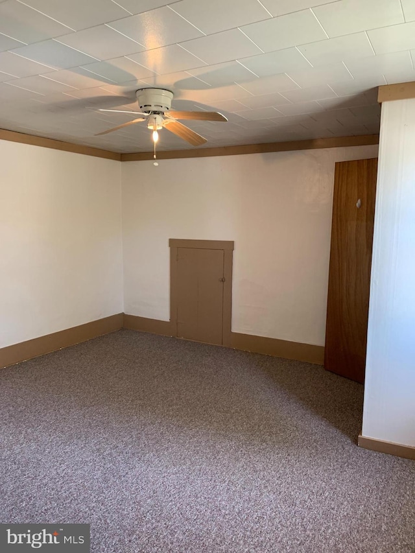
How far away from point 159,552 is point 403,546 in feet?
3.95

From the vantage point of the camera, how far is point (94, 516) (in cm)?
211

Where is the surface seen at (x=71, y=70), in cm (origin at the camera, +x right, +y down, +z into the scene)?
(-77, -117, 225)

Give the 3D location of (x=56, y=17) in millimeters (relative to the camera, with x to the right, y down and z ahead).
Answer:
(-640, -1099, 1674)

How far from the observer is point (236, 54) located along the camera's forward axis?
2.02 metres

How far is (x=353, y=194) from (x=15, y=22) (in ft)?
10.2

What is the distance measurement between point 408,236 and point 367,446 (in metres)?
1.49

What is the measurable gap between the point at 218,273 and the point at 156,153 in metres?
1.79

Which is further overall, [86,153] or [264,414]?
[86,153]

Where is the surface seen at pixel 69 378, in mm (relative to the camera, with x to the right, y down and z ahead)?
(-1368, 1017, 3912)

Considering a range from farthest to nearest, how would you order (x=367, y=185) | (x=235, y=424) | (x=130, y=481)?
(x=367, y=185)
(x=235, y=424)
(x=130, y=481)

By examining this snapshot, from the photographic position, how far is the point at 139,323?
561cm

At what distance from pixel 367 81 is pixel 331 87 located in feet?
0.72

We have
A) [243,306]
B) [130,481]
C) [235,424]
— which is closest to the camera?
[130,481]

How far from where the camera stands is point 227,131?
383 cm

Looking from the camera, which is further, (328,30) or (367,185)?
(367,185)

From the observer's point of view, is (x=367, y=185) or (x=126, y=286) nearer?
(x=367, y=185)

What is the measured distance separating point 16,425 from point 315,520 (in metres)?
2.25

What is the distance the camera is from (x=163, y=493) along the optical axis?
2307 mm

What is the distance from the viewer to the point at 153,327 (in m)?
5.50

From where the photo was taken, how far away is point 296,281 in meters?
4.47

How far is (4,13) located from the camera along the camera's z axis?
165 centimetres

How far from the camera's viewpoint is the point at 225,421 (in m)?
3.14
